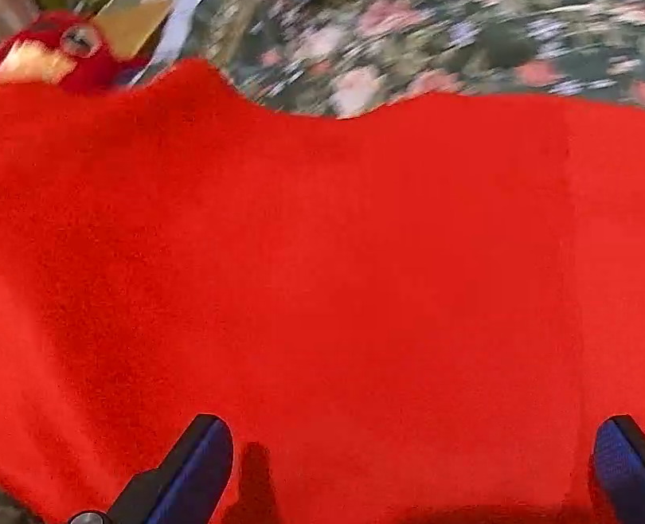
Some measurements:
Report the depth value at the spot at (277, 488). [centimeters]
12.1 cm
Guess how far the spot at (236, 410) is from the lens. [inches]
5.3 in
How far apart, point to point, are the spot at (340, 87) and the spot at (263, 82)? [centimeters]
12.2 cm
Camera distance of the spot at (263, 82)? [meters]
0.451 m
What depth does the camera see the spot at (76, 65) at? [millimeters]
527 mm
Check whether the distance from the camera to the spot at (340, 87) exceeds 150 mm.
Yes
